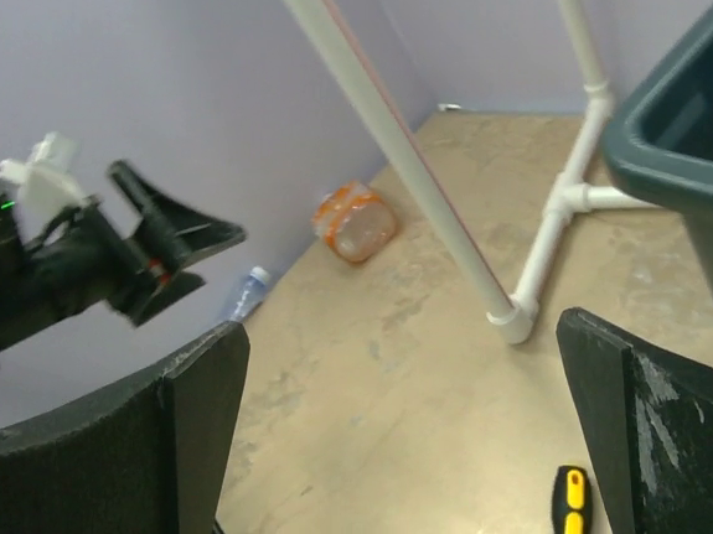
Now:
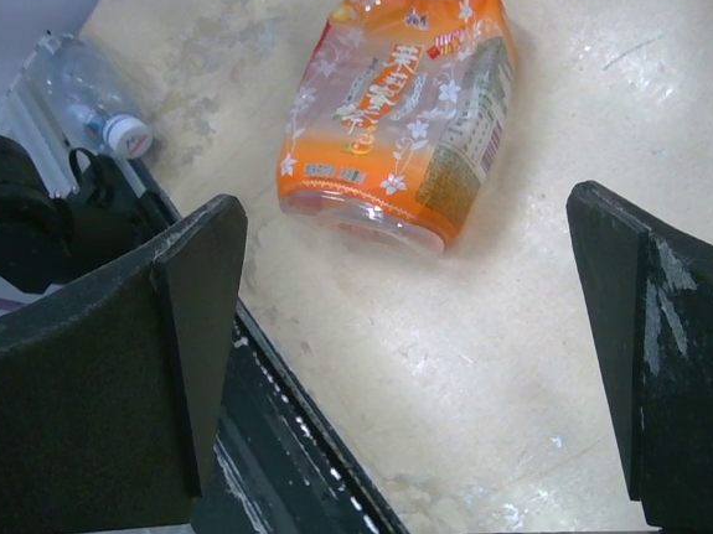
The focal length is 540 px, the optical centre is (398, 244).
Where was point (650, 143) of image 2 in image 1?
[502, 389]
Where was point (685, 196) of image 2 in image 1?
[519, 422]
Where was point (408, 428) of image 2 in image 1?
out of view
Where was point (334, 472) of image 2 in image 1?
out of view
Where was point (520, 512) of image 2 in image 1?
out of view
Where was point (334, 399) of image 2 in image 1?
out of view
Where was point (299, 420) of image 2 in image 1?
out of view
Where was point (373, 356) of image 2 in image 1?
out of view
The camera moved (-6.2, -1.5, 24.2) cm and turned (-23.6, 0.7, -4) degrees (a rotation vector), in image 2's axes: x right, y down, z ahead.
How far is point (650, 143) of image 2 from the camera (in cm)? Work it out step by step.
Same point in image 1: (502, 389)
Lens distortion: small
Without the rotation = (502, 389) rotated by (23.6, -0.7, 4) degrees = (490, 169)
Parallax in x = 490 − 650 = -160 px
Pixels from centre = 490 − 398 = 92 px
Depth = (focal length × move right − pixels from centre × move ahead) ÷ parallax = (540 × (-6.2) − 92 × 24.2) ÷ (-160) = (-3348 − 2226.4) ÷ (-160) = -5574.4 ÷ (-160) = 34.8 cm
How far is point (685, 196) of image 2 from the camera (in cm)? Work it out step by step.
Same point in image 1: (519, 422)
Lens distortion: small
Without the rotation = (519, 422) rotated by (23.6, -0.7, 4) degrees = (502, 201)
Parallax in x = 502 − 685 = -183 px
Pixels from centre = 502 − 398 = 104 px
Depth = (focal length × move right − pixels from centre × move ahead) ÷ parallax = (540 × (-6.2) − 104 × 24.2) ÷ (-183) = (-3348 − 2516.8) ÷ (-183) = -5864.8 ÷ (-183) = 32.0 cm
